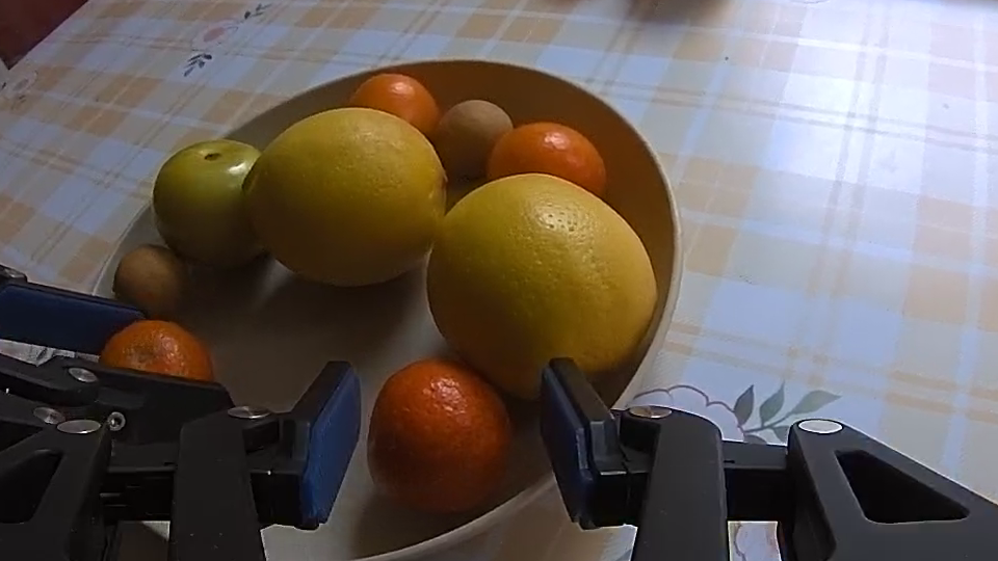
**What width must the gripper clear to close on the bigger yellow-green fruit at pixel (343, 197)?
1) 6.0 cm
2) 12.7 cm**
1

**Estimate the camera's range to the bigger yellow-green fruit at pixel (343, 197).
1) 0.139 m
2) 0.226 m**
2

